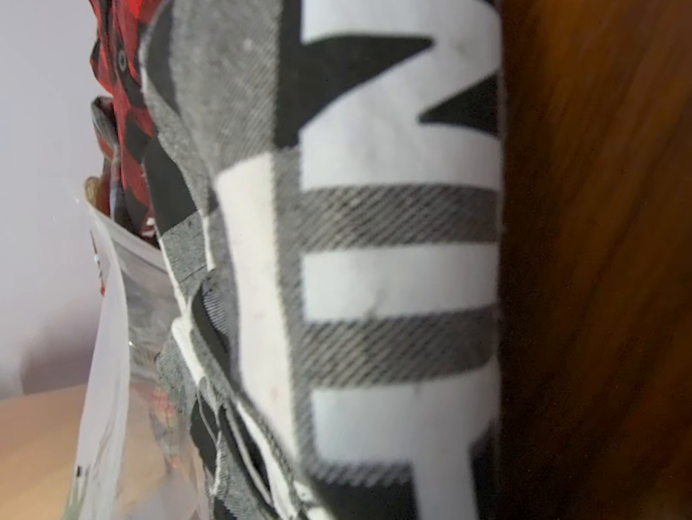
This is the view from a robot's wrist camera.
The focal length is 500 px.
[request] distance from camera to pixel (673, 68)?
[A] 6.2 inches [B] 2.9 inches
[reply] [B]
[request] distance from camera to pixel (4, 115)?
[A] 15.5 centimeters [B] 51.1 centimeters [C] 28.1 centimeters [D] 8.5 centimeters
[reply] [B]
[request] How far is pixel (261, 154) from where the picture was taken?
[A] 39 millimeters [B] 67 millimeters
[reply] [B]
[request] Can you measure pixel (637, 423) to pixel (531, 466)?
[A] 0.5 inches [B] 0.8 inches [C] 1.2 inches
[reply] [C]
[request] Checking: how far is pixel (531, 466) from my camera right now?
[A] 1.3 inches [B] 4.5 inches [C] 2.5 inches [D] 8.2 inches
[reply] [B]
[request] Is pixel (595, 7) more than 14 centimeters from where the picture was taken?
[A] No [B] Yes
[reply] [A]
